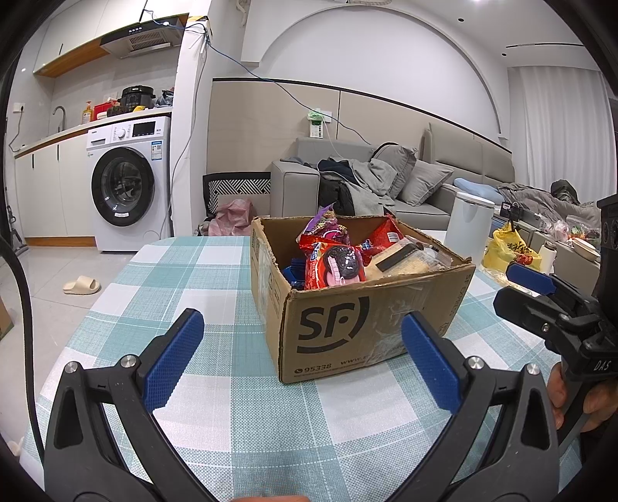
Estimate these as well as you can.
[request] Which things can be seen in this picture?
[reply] There is a cardboard box of packaged snacks, a checked tablecloth, a grey sofa with cushions, a washing machine, a range hood, a pair of slippers, a white cylindrical container, a yellow bag and black grippers with blue pads.
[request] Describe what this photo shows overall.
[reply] An open cardboard box filled with snack packets and other packaged items sits on a table with a checked cloth. Black gripper fingers with blue pads reach in from the bottom of the view, and a hand holds another similar device at the right. Behind the table are a grey sofa with cushions and clothes on it, and a white washing machine under a counter.
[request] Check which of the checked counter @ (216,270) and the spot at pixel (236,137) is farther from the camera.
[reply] the spot at pixel (236,137)
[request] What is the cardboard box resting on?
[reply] A table with a blue-green and white checked cloth.
